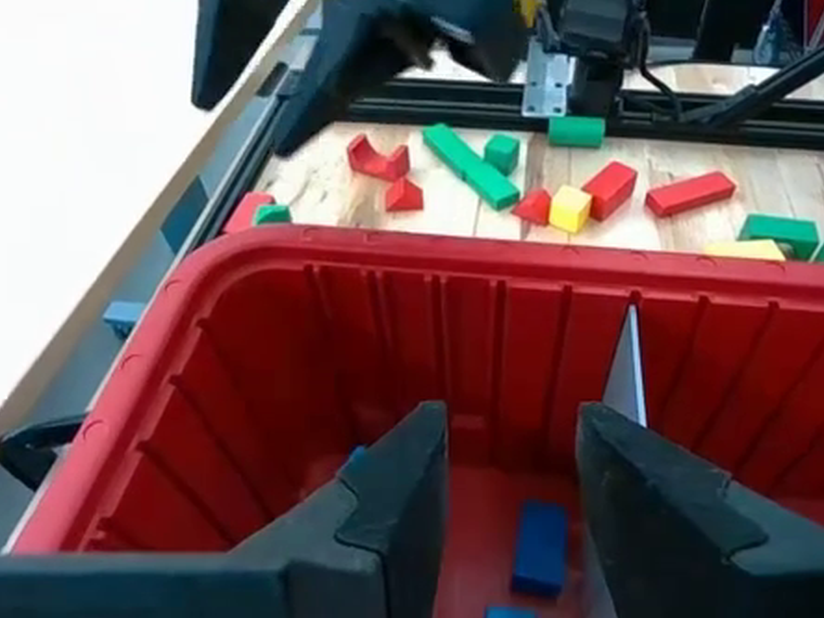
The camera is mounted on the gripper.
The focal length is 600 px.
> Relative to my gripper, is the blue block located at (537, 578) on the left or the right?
right
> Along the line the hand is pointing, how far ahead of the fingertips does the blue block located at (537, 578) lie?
18.5 cm
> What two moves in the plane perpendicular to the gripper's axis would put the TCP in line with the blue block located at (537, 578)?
right by 3.6 cm / down by 20.8 cm
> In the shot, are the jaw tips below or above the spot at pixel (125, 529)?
above
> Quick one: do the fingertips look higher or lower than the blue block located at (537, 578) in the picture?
higher
